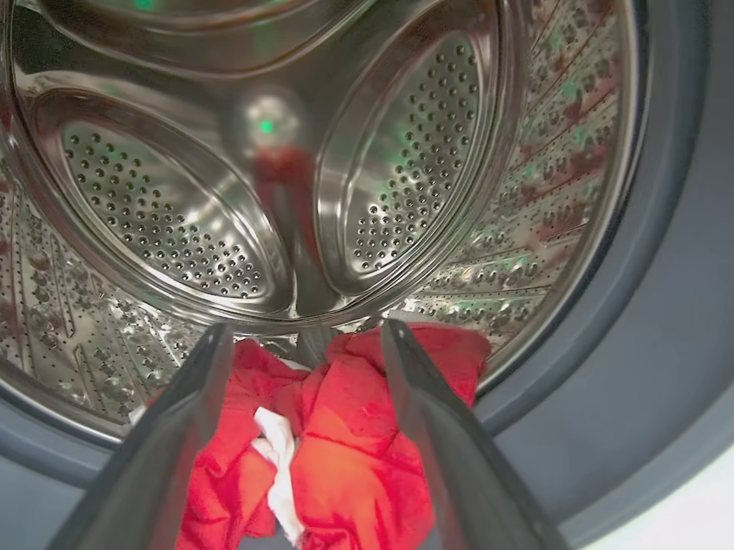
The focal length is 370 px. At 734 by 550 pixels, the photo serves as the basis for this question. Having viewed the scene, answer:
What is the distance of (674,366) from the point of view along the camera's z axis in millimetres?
119

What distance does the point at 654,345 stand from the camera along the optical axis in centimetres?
12.3

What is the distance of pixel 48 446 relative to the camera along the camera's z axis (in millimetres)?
169

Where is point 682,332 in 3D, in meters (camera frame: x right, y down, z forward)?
(0.092, 0.017, 0.117)

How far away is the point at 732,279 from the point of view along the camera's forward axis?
0.347 ft

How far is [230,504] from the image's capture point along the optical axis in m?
0.17

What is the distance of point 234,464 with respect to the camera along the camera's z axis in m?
0.18

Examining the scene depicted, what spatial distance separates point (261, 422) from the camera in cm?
18.7

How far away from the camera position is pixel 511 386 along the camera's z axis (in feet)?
0.55

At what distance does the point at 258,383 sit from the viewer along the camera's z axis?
0.22 meters

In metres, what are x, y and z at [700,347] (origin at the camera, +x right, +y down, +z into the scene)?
(0.096, 0.021, 0.114)

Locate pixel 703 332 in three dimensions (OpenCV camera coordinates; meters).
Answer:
(0.095, 0.017, 0.113)
